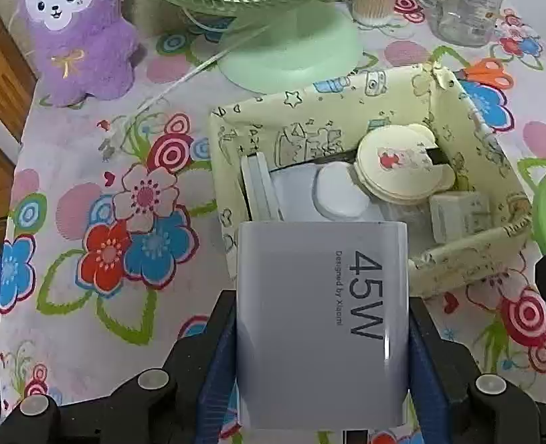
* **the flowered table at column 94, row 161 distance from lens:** 16 inches
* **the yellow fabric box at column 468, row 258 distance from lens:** 9 inches
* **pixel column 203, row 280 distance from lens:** 13 inches
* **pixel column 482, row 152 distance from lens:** 11 inches
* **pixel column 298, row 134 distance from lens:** 13 inches
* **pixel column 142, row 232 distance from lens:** 14 inches
